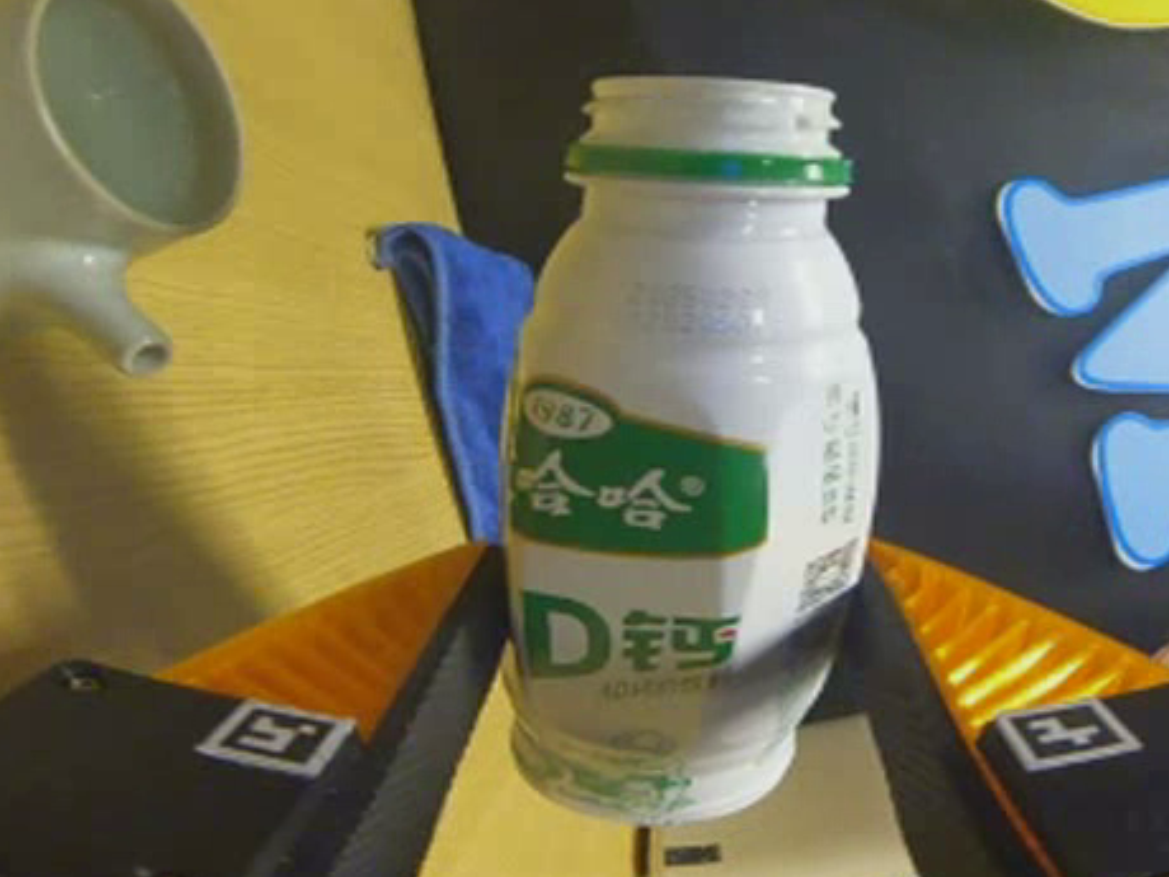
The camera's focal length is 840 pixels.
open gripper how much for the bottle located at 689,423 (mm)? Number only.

55

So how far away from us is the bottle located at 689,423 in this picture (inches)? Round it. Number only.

4

